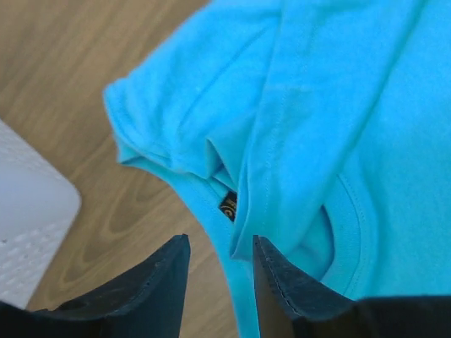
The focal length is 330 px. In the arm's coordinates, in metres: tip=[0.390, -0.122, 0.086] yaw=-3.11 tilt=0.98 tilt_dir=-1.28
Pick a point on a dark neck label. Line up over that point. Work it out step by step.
Dark neck label: at (229, 205)
Where the gripper would land: (246, 237)
Error right in the picture ~ -0.016 m
Error up in the picture ~ 0.019 m
Picture right, in the arm's axes = (cos(yaw), sin(yaw)) = (cos(-3.11), sin(-3.11)) = (-1.000, -0.032)
Picture up, in the arm's axes = (-sin(yaw), cos(yaw)) = (0.032, -1.000)
Move = error right * picture right + error up * picture up = -0.016 * (-1.000, -0.032) + 0.019 * (0.032, -1.000) = (0.017, -0.018) m
Target = tip + move = (0.390, -0.122) + (0.017, -0.018) = (0.407, -0.140) m
Distance to move = sqrt(0.017**2 + (-0.018)**2) = 0.025 m
Lined up already (within 0.02 m)? 0.025 >= 0.02, so no
